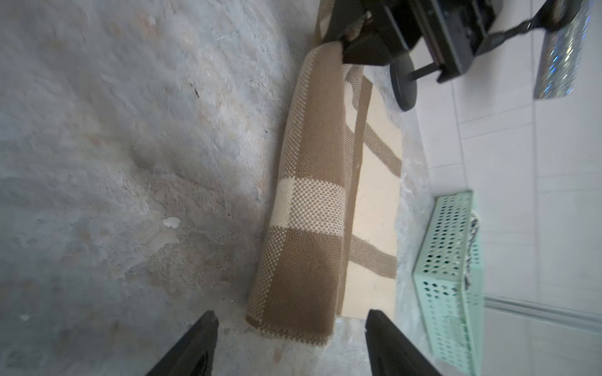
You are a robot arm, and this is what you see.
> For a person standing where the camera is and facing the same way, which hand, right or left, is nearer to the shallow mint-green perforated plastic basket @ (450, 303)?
Right.
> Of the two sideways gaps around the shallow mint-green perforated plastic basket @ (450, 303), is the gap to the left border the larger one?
Yes.
